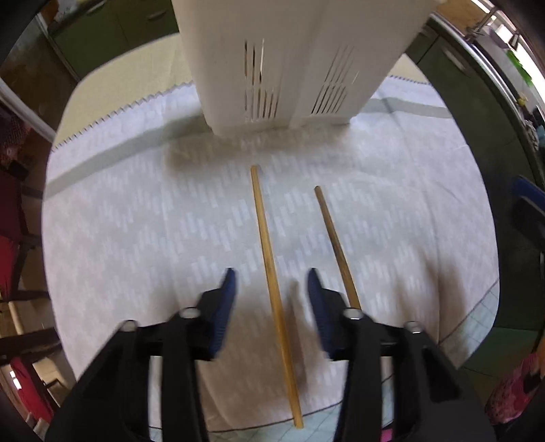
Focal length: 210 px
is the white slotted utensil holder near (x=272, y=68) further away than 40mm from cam yes
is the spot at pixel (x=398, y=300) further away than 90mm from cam yes
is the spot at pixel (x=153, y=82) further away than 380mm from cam no
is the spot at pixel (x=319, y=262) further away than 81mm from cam yes
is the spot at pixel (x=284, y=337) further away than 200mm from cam no
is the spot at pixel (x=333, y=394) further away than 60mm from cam yes
